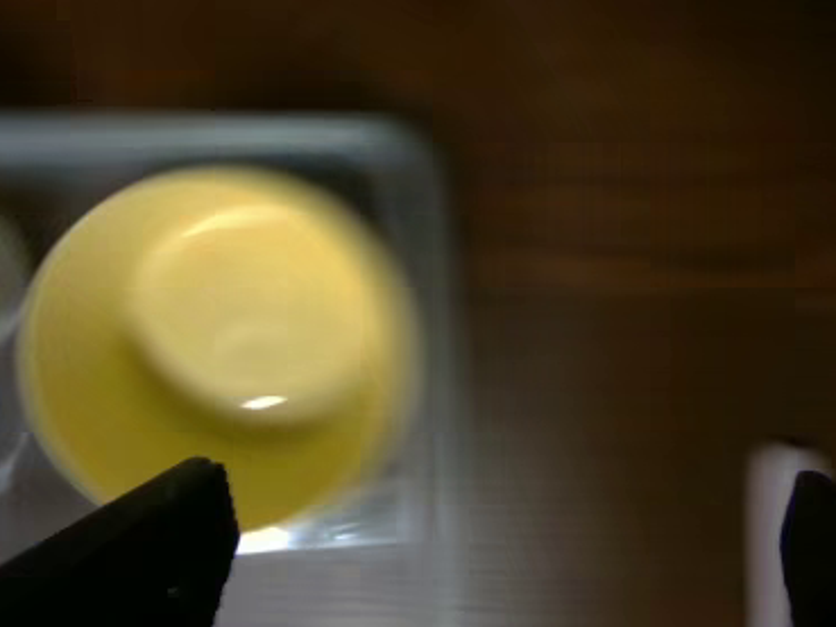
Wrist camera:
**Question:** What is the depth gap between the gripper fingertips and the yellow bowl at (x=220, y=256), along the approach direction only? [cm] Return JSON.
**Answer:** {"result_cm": 17.0}

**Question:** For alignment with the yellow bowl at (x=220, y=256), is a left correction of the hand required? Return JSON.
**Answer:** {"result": true}

